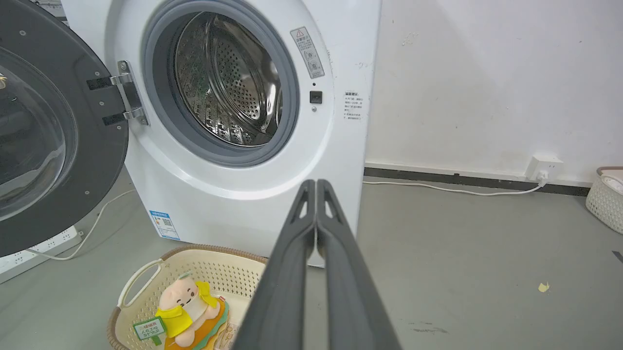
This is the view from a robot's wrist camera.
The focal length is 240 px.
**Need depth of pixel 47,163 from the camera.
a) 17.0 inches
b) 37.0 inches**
a

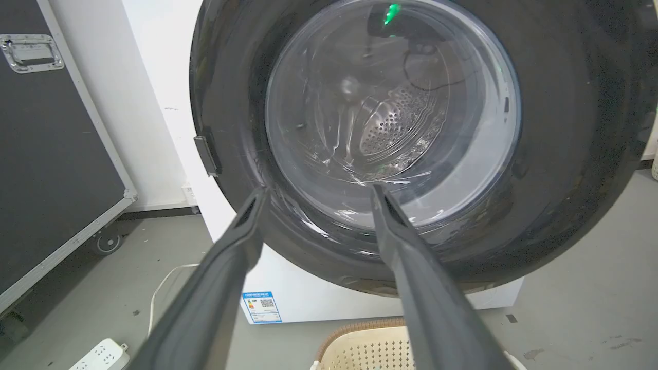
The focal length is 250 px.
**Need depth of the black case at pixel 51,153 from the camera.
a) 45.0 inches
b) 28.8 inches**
b

